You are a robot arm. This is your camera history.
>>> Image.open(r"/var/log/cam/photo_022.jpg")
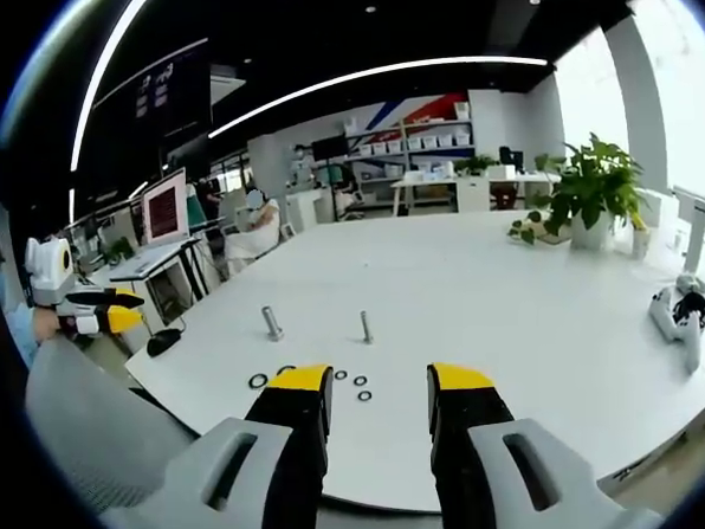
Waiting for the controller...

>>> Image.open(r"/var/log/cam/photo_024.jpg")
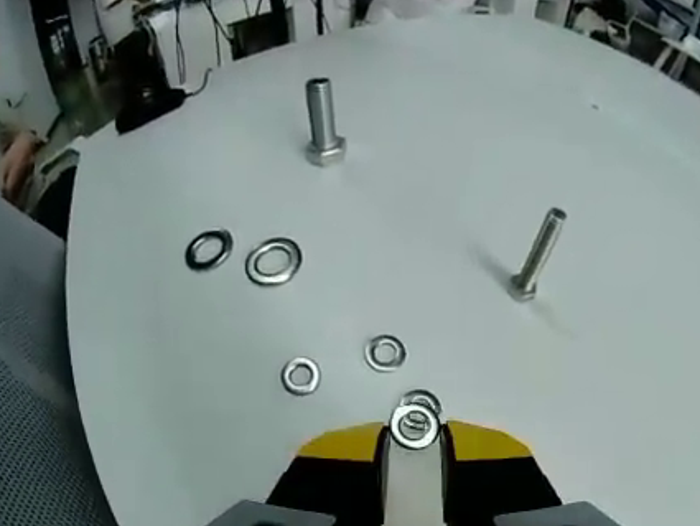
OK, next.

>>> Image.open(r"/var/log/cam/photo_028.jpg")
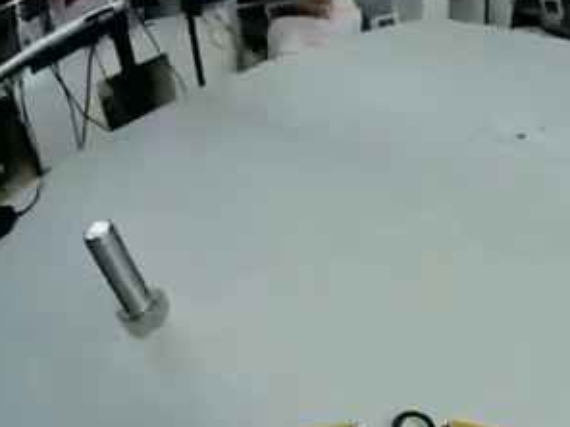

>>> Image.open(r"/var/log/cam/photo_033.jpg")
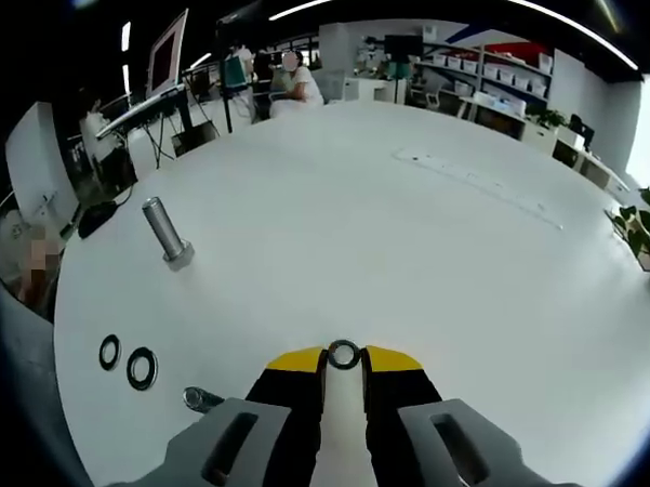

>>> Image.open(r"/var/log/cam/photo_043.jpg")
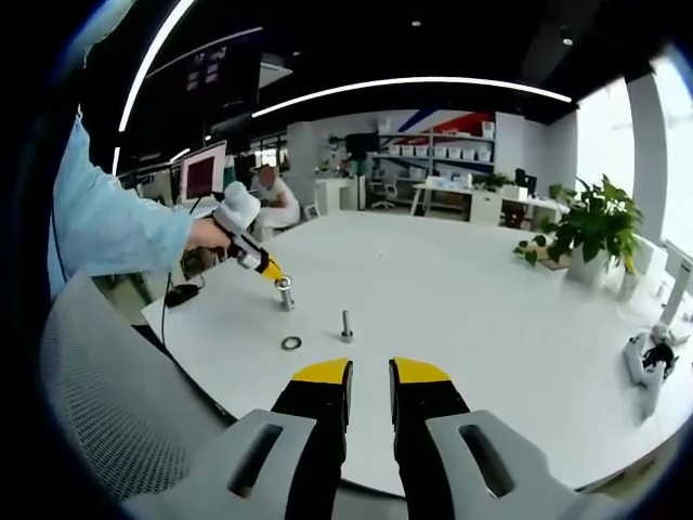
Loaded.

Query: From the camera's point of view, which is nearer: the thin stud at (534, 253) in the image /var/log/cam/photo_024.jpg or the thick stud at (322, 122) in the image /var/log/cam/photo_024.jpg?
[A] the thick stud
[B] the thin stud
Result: B
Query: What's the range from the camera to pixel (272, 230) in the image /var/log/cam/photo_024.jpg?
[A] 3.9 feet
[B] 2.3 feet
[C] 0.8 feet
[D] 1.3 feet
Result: C
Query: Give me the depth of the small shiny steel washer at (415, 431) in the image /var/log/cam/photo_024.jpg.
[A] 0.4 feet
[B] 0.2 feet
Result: A
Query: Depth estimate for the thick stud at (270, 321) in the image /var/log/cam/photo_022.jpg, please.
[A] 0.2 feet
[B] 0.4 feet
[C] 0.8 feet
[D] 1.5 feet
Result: D
